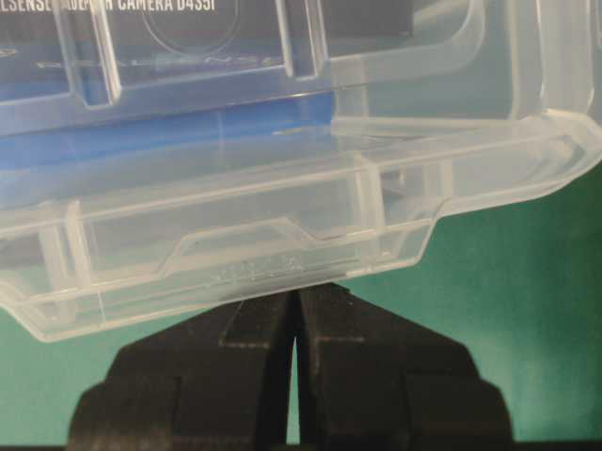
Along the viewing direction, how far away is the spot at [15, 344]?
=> approximately 29.0 centimeters
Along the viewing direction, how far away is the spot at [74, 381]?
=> approximately 29.8 centimeters
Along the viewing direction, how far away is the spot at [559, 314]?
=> approximately 35.5 centimeters
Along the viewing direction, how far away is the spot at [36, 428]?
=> approximately 29.8 centimeters
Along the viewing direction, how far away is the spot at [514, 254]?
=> approximately 33.8 centimeters
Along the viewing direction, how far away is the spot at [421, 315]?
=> approximately 33.4 centimeters
